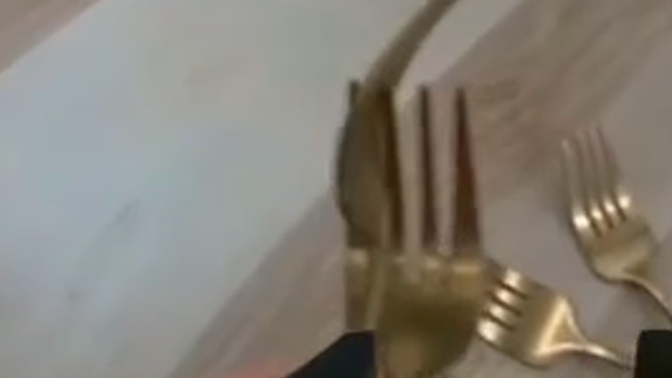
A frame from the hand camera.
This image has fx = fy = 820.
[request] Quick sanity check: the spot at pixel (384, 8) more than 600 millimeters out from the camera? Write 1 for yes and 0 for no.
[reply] 0
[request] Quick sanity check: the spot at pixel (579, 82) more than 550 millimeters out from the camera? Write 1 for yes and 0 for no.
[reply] 0
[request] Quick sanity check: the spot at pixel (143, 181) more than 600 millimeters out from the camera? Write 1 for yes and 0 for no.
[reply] 0
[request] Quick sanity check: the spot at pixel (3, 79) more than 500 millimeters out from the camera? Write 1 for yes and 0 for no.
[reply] 0
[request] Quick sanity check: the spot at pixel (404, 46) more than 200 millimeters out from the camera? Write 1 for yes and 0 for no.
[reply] 1
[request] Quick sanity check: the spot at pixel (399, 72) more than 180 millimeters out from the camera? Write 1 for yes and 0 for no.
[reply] 1
